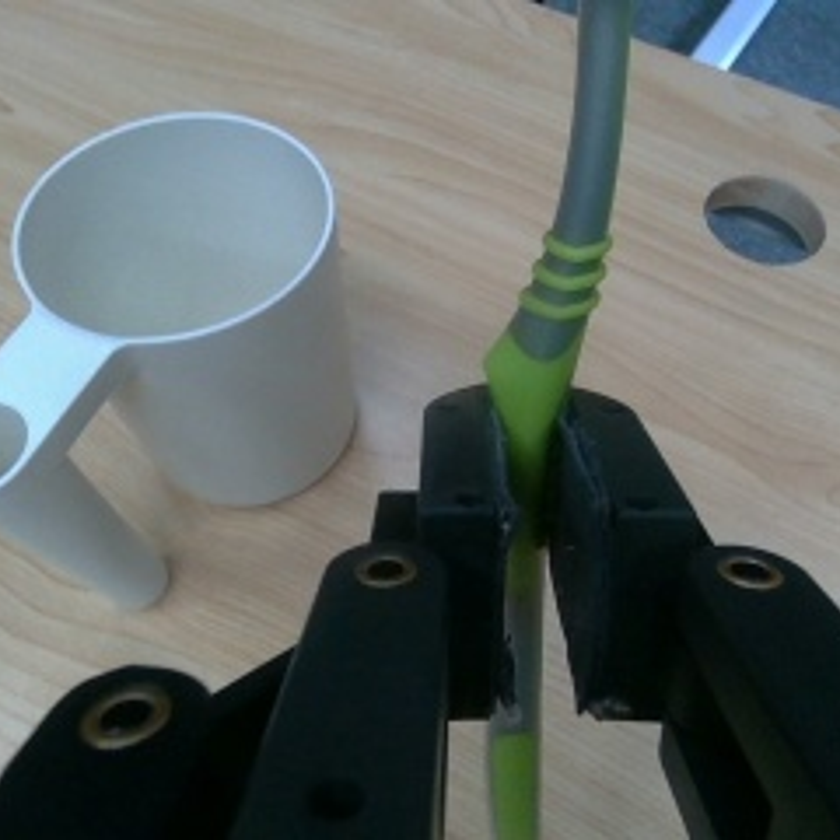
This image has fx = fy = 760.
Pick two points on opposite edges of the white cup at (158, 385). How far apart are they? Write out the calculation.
True size ≈ 12.4 cm
Endpoints: (78, 576), (267, 128)
Size in pixels = √((267 − 78)² + (576 − 128)²) = 486 px
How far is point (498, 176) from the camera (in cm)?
32.6
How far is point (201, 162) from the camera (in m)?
0.207
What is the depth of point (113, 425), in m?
0.262
